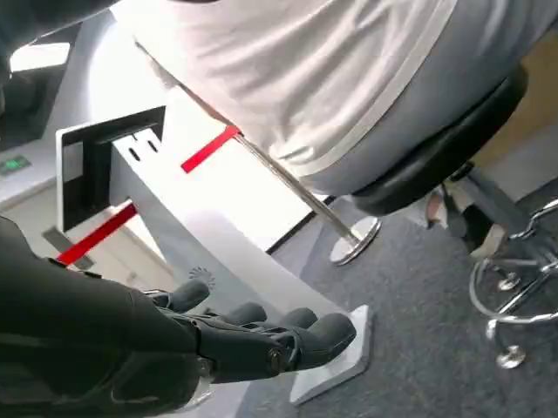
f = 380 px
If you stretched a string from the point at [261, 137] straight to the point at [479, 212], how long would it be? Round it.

Roughly 50 centimetres.

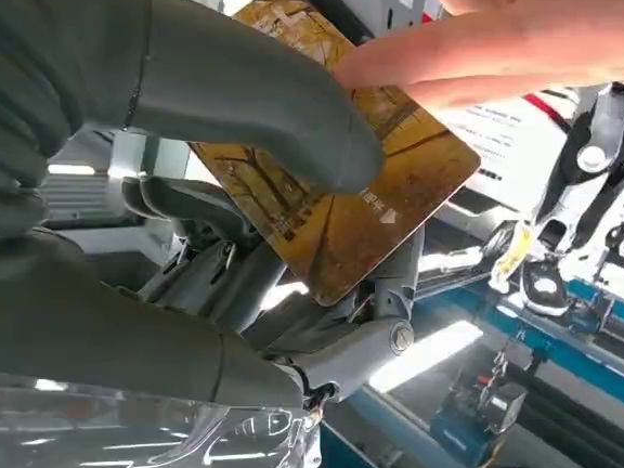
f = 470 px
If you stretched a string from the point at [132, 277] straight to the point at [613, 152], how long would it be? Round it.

Roughly 329 centimetres.

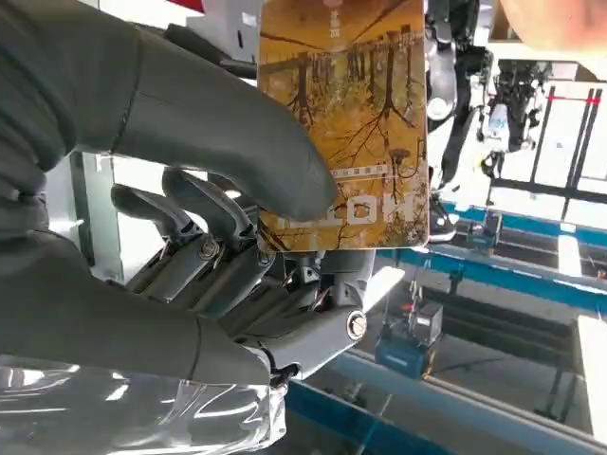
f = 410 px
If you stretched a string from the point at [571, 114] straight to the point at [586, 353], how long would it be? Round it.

Roughly 518 centimetres.

